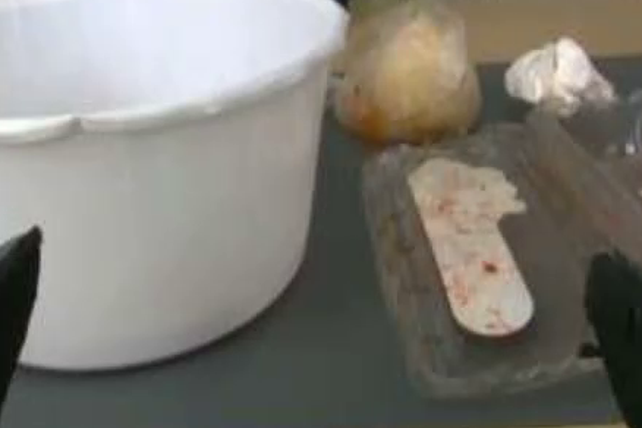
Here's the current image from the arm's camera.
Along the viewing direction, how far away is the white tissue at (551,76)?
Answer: about 488 millimeters
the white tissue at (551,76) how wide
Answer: about 59 millimeters
